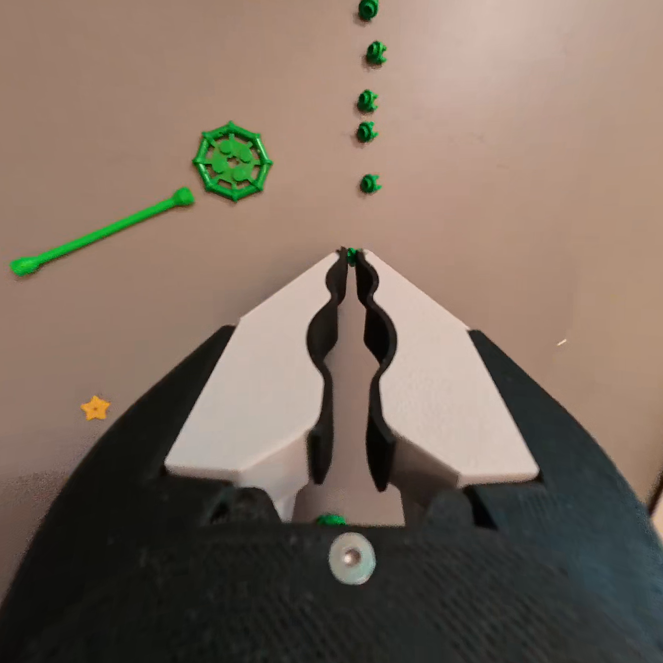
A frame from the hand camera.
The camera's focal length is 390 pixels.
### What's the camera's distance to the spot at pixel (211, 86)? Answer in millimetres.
146 millimetres

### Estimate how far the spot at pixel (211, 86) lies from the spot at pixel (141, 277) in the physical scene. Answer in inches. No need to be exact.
3 inches

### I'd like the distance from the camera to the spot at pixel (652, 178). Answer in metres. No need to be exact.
0.17 metres

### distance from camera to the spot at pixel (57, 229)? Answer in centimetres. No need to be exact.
15 centimetres

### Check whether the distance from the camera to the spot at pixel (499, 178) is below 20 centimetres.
yes

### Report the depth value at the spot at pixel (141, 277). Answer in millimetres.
159 millimetres

